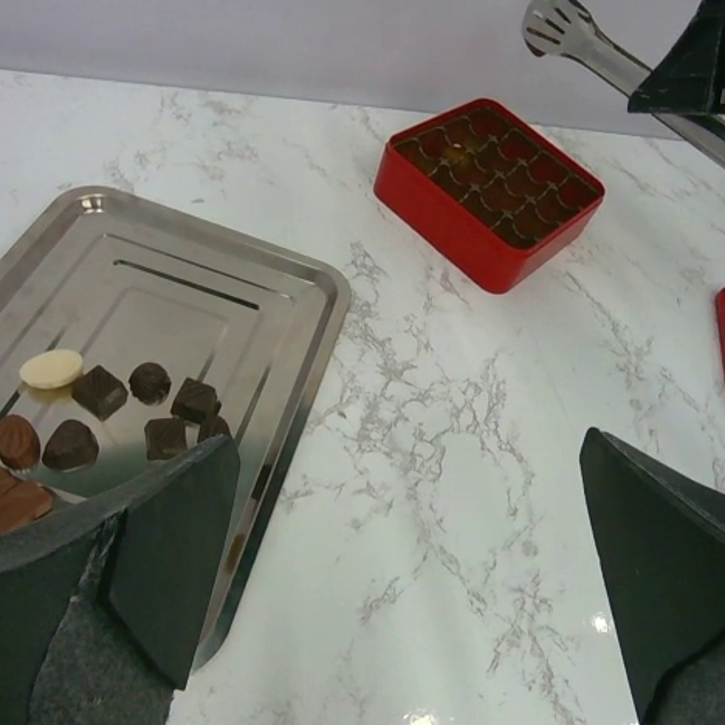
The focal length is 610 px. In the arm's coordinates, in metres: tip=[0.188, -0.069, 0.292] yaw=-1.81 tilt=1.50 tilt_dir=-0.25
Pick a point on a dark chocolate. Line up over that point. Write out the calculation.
Dark chocolate: at (164, 432)
Spot straight below the gripper: (287, 663)
Error right in the image ≈ -0.102 m
Error up in the image ≈ 0.137 m
Image right, in the arm's axes = (cos(yaw), sin(yaw)) = (cos(-1.81), sin(-1.81)) = (-0.237, -0.972)
Image up, in the arm's axes = (-sin(yaw), cos(yaw)) = (0.972, -0.237)
Move = error right × image right + error up × image up = -0.102 × (-0.237, -0.972) + 0.137 × (0.972, -0.237) = (0.157, 0.067) m
Goal = tip + move = (0.188, -0.069) + (0.157, 0.067) = (0.345, -0.002) m
Distance to move = √(0.157² + 0.067²) = 0.171 m
Lined up already (within 0.02 m)? 0.171 ≥ 0.02, so no
